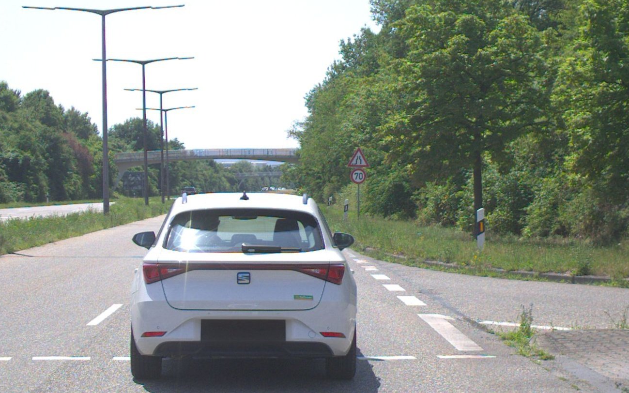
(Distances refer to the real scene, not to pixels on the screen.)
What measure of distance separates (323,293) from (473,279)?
1470 cm

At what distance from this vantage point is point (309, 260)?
11593 mm

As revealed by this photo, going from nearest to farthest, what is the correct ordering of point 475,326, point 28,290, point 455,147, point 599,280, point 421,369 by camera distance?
1. point 421,369
2. point 475,326
3. point 28,290
4. point 599,280
5. point 455,147

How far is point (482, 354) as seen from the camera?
14.9 meters

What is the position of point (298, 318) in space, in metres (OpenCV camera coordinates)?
(-0.11, 0.84, 11.46)

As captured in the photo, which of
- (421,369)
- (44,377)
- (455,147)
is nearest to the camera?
(44,377)

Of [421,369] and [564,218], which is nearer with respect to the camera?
[421,369]

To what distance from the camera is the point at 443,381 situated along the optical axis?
12929 millimetres

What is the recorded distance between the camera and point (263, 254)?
1156cm

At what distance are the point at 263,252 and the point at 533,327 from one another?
6625mm

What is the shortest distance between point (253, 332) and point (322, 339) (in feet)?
1.60

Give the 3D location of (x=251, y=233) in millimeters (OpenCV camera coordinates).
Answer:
(-450, 259, 11780)

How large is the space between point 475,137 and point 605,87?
26.2 ft

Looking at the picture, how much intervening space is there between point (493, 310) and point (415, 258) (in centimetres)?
1266

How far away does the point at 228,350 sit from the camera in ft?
37.6

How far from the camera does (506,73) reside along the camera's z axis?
43328 millimetres

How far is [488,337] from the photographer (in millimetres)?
16485

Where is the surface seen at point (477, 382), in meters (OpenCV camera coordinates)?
(1.25, 1.42, 12.79)

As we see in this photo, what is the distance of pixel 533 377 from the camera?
13.1 m

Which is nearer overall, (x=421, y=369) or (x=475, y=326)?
(x=421, y=369)

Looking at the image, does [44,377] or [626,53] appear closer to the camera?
[44,377]

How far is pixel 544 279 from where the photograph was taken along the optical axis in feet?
85.4

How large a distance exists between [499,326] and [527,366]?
367 centimetres
